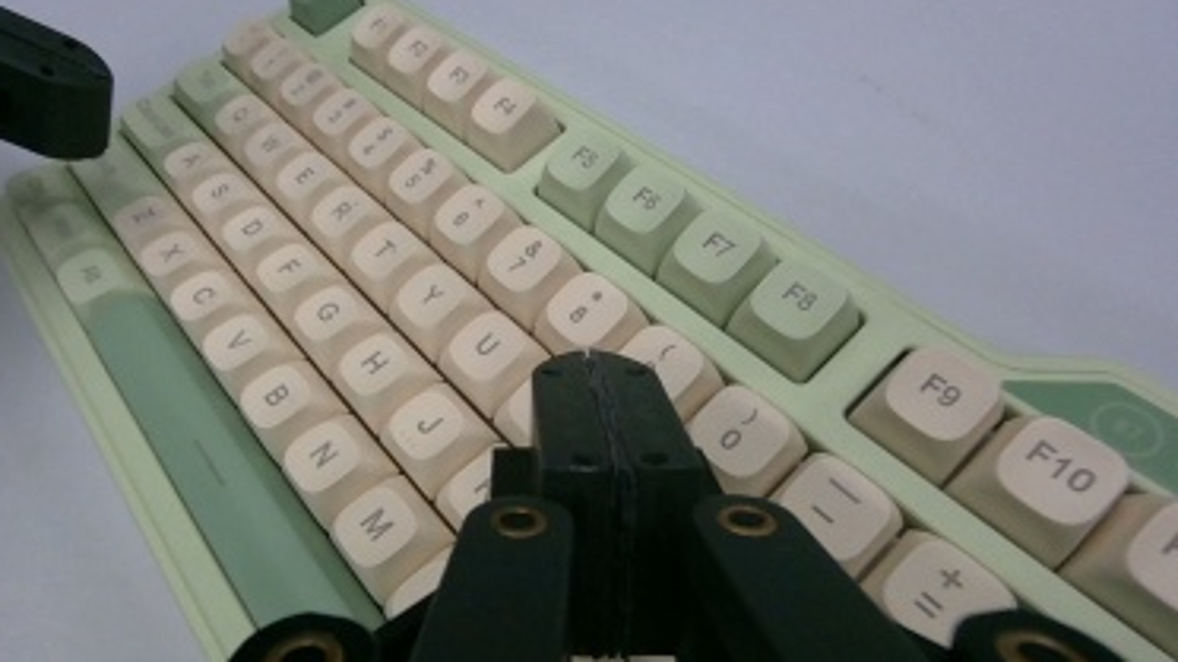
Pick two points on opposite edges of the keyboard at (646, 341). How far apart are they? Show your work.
Actual size: about 23.8 cm
Endpoints: (31, 308), (1119, 367)
Size in pixels = sqrt((1119 - 31)^2 + (367 - 308)^2) = 1090 px
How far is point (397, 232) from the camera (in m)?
0.158
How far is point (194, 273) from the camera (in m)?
0.164
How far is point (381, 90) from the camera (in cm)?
19.2
